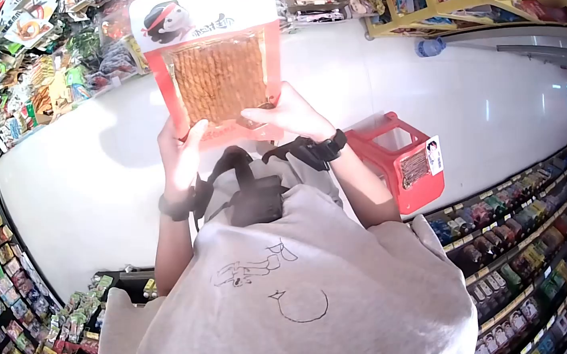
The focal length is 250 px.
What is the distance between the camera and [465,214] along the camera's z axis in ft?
4.511

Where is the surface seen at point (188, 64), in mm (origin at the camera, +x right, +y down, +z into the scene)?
(-120, -149, 280)

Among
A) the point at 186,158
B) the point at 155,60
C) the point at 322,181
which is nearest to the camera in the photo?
the point at 155,60

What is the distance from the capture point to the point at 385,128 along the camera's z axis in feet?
4.206

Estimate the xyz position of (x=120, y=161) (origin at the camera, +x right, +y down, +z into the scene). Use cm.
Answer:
(-103.1, -10.6, 132.4)

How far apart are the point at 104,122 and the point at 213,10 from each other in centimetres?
148.0

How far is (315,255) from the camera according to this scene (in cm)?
28.4

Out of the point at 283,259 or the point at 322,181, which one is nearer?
the point at 283,259

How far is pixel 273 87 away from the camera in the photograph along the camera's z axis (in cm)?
34.8

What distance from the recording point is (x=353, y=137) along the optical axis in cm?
131.8

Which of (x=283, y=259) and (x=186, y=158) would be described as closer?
(x=283, y=259)

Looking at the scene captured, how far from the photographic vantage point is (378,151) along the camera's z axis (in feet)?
3.561

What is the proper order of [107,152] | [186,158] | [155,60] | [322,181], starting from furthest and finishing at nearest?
[107,152], [322,181], [186,158], [155,60]

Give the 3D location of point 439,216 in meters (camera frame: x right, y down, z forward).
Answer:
(1.157, 0.281, 1.530)

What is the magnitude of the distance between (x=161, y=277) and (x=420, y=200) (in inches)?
42.90

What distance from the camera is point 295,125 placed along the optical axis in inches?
14.16

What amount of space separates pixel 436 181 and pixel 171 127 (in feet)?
3.712

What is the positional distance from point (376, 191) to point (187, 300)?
332 mm

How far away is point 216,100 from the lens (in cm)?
34.2

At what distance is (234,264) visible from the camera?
0.906 ft

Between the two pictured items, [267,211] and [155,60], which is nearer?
[155,60]

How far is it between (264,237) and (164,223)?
18.1 cm

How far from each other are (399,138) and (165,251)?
139.0 cm
